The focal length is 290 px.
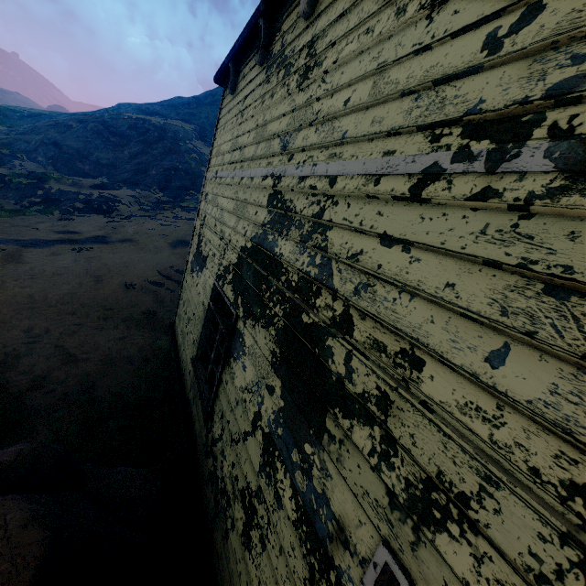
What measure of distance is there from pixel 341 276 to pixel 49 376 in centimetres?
736

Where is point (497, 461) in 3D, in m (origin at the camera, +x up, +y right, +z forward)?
(-0.58, 0.70, 1.00)

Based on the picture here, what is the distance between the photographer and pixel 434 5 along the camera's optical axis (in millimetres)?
1553

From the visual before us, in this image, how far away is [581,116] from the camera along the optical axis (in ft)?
3.09

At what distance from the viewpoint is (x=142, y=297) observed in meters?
11.3

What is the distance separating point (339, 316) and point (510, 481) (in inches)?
43.6

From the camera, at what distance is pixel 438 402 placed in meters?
1.22

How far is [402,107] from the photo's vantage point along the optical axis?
5.42 feet

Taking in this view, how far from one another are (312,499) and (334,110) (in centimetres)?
274

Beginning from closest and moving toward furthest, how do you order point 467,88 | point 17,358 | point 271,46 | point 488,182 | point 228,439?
point 488,182 < point 467,88 < point 228,439 < point 271,46 < point 17,358

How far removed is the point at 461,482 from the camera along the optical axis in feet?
3.52

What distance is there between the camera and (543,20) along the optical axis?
1080 millimetres

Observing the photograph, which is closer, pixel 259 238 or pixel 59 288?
pixel 259 238

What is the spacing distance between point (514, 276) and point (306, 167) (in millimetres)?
1934

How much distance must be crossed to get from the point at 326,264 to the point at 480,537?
1549 mm

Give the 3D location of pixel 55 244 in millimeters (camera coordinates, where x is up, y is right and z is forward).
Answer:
(2173, -10542, 13000)

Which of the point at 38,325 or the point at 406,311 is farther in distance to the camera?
the point at 38,325

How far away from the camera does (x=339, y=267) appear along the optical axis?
1940 mm

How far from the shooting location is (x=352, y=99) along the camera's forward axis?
82.1 inches

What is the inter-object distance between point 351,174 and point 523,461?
171cm

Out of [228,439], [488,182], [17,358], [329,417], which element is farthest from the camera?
[17,358]

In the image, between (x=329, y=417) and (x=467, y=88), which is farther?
(x=329, y=417)

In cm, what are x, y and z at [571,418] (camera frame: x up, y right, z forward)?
(-36, 81, 85)
